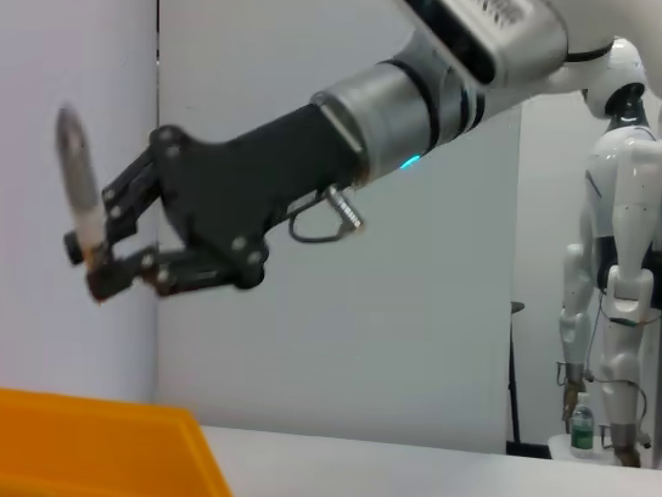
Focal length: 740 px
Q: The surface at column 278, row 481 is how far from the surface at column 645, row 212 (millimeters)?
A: 1411mm
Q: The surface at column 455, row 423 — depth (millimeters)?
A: 795mm
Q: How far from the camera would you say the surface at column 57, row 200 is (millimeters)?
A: 662mm
